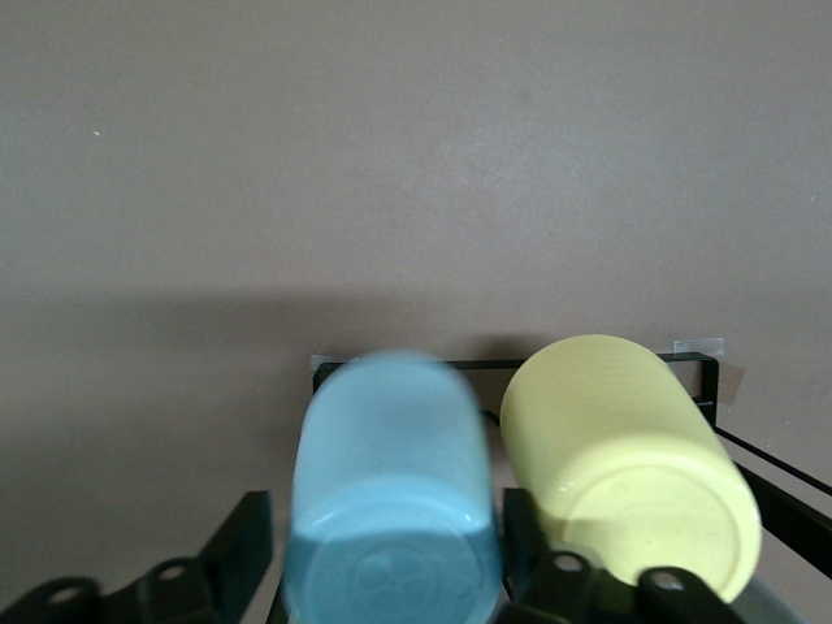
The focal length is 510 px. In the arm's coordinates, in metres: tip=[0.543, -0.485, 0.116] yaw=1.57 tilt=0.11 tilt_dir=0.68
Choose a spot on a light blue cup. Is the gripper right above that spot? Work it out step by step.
Light blue cup: at (390, 494)
Going straight down, the gripper lands at: (388, 508)
Offset right in the picture ≈ 0.001 m
Offset up in the picture ≈ 0.024 m
Picture right, in the arm's axes = (cos(yaw), sin(yaw)) = (cos(1.57), sin(1.57)) = (0.001, 1.000)
Picture up, in the arm's axes = (-sin(yaw), cos(yaw)) = (-1.000, 0.001)
Move = offset right * picture right + offset up * picture up = 0.001 * (0.001, 1.000) + 0.024 * (-1.000, 0.001) = (-0.024, 0.001) m
Target = tip + move = (0.543, -0.485) + (-0.024, 0.001) = (0.519, -0.484) m
Length of the move = sqrt((-0.024)^2 + 0.001^2) = 0.024 m
Lined up (within 0.02 m)? 0.024 >= 0.02, so no
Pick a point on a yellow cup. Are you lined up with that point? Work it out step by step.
Yellow cup: at (624, 455)
Going straight down, the gripper lands at: (388, 508)
Offset right in the picture ≈ 0.064 m
Offset up in the picture ≈ 0.029 m
Picture right, in the arm's axes = (cos(yaw), sin(yaw)) = (cos(1.57), sin(1.57)) = (0.001, 1.000)
Picture up, in the arm's axes = (-sin(yaw), cos(yaw)) = (-1.000, 0.001)
Move = offset right * picture right + offset up * picture up = 0.064 * (0.001, 1.000) + 0.029 * (-1.000, 0.001) = (-0.029, 0.064) m
Target = tip + move = (0.543, -0.485) + (-0.029, 0.064) = (0.514, -0.421) m
Length of the move = sqrt((-0.029)^2 + 0.064^2) = 0.070 m
Lined up (within 0.02 m)? 0.070 >= 0.02, so no
